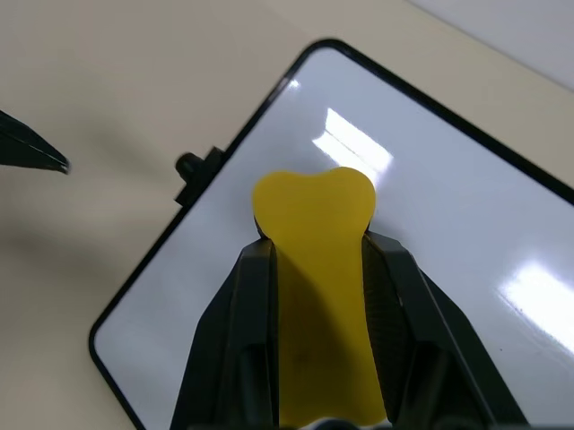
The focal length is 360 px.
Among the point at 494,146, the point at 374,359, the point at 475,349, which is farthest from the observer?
the point at 494,146

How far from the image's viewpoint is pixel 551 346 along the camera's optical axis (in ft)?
0.33

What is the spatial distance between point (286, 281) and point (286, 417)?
0.112ft

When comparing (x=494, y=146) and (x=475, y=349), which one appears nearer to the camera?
(x=475, y=349)

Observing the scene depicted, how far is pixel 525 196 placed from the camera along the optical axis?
0.11 metres

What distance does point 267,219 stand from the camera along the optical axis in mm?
98

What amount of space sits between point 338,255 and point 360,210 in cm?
1.5

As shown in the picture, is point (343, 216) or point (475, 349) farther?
point (343, 216)

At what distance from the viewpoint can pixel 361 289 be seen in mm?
96

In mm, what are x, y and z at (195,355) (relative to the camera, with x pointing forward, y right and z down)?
(63, -15, 25)

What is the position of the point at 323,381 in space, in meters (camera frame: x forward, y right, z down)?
(0.090, 0.010, 0.043)

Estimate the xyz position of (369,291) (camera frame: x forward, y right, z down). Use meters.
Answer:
(0.091, 0.022, 0.020)

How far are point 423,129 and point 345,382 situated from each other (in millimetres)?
87

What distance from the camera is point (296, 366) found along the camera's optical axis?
9.0cm

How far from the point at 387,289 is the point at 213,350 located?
0.04 m

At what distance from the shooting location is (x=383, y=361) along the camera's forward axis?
0.07 meters

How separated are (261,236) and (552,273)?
0.283 feet

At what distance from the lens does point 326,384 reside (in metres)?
0.09

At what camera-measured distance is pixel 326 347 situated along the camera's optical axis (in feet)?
0.30

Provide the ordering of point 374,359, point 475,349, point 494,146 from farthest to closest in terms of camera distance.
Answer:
point 494,146 → point 374,359 → point 475,349

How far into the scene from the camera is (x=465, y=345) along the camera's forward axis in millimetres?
62

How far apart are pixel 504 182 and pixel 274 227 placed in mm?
77
